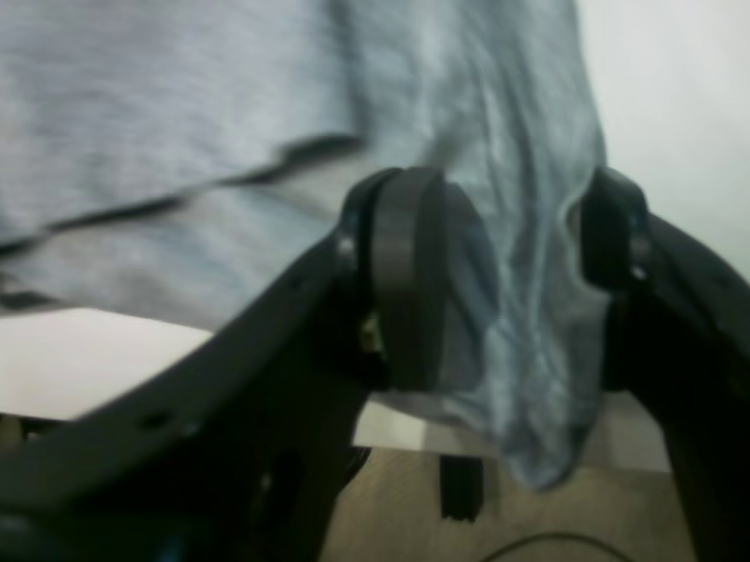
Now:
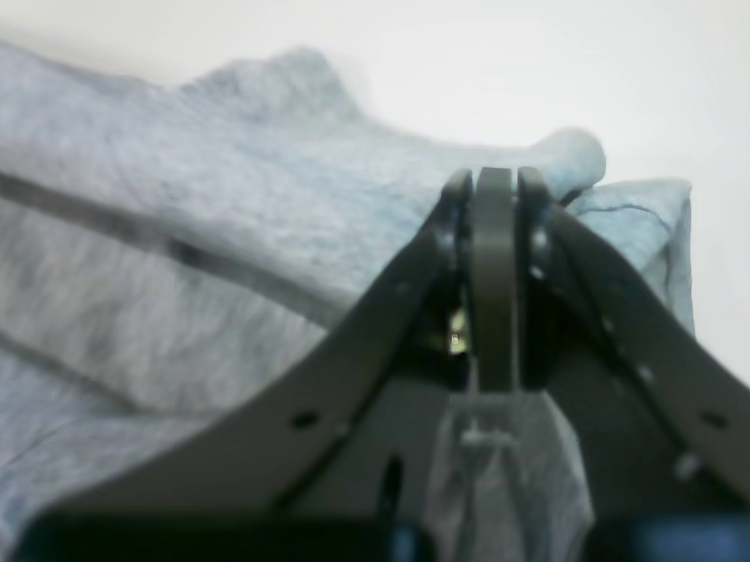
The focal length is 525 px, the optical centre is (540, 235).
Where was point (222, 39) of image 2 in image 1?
out of view
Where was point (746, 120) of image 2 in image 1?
out of view
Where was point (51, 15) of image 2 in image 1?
out of view
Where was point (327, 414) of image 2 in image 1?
on the gripper
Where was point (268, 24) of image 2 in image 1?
out of view
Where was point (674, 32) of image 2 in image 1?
out of view
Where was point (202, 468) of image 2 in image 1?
on the gripper
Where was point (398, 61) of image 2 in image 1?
out of view
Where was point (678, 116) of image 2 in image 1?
out of view
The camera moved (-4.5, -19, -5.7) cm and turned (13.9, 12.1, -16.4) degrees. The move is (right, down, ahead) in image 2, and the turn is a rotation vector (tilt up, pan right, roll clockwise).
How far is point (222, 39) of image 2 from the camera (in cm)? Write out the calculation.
In image 1: out of view, so can't triangulate
Estimated depth ≈ 24.0 cm
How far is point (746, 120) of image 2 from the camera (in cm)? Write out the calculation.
In image 1: out of view, so can't triangulate
Estimated depth ≈ 23.9 cm
